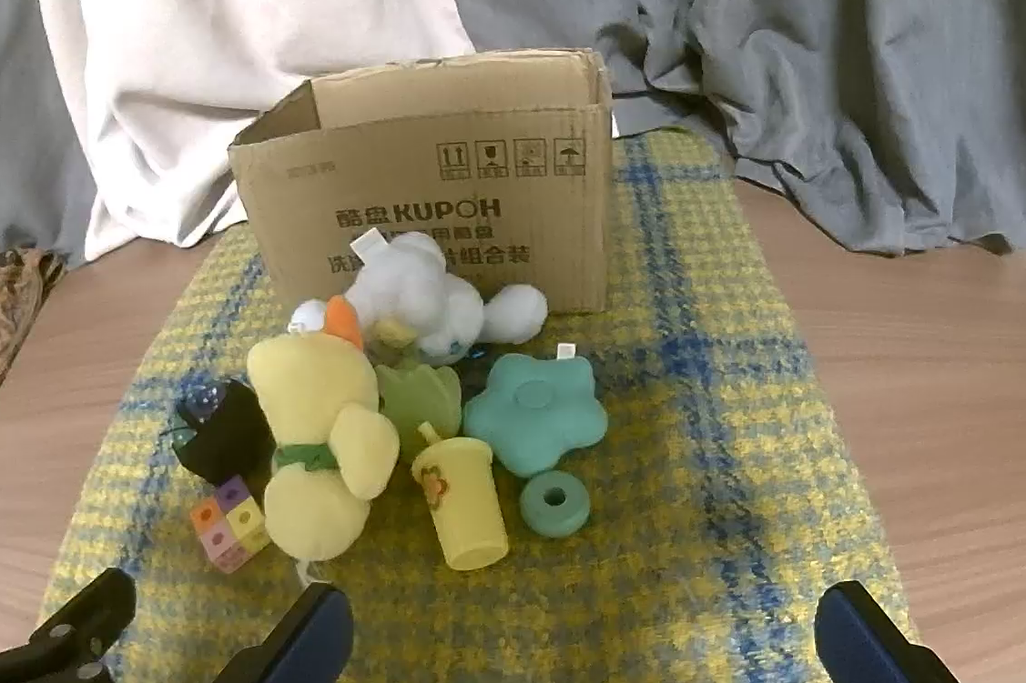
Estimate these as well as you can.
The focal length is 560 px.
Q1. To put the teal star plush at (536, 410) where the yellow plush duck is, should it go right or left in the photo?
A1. Left.

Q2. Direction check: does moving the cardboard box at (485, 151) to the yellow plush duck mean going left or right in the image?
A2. Left.

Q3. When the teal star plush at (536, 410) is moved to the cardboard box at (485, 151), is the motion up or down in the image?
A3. Up.

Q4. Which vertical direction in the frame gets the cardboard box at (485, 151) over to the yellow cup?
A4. Down.

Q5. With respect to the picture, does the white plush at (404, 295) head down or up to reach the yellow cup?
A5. Down.

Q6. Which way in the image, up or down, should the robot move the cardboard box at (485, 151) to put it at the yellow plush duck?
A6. Down.

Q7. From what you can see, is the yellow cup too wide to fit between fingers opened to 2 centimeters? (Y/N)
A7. Y.

